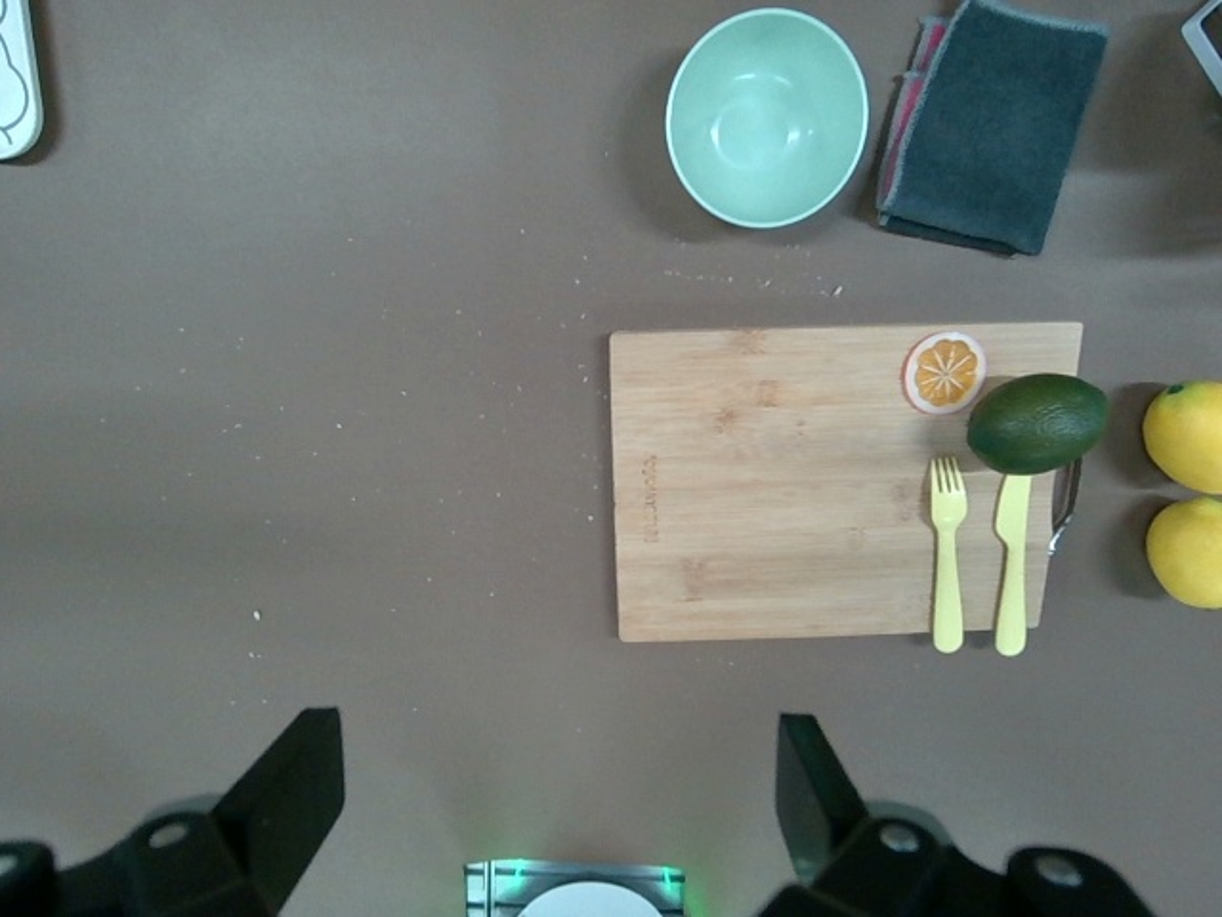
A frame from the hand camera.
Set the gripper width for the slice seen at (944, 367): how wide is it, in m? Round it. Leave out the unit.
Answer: 0.06
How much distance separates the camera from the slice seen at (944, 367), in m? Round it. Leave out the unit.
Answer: 0.51
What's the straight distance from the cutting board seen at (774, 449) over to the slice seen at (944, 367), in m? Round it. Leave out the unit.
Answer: 0.13
